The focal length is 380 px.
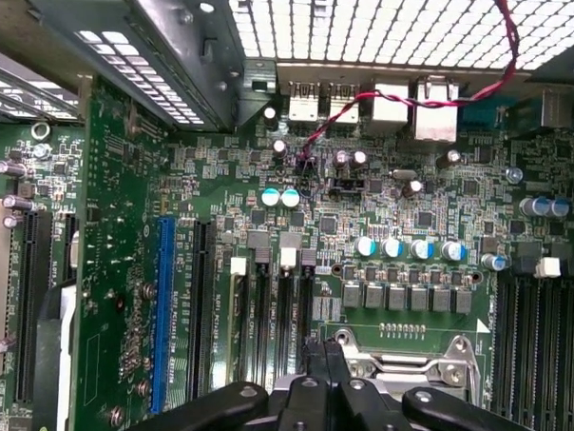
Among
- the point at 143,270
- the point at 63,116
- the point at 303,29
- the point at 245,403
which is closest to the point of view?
the point at 245,403

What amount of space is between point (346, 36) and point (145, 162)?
0.292 feet

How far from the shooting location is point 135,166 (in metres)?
0.14

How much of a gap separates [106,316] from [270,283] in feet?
0.24

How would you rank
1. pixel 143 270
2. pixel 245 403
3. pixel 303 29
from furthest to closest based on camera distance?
1. pixel 143 270
2. pixel 303 29
3. pixel 245 403

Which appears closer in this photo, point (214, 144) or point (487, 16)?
point (487, 16)

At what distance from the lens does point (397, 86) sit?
15.1cm

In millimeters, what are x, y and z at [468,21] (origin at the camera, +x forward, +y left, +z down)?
(110, -54, -57)

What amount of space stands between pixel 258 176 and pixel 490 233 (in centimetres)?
11.4

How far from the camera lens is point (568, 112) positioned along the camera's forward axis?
0.15 m

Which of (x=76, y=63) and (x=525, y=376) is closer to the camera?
(x=76, y=63)

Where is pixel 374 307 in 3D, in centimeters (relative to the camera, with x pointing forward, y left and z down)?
(17.2, -4.0, 4.2)

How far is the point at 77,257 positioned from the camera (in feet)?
0.36

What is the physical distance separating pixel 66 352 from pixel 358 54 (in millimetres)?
139

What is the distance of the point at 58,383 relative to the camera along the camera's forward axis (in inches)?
4.37

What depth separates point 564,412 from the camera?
0.17m

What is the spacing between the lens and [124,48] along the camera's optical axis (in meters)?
0.10

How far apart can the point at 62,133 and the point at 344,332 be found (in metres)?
0.17

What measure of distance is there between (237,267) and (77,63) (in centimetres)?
9.3

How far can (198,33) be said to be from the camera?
120 mm

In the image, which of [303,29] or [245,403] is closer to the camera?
[245,403]

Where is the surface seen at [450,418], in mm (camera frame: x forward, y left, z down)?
(94, -42, 51)

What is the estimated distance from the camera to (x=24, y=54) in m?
0.10
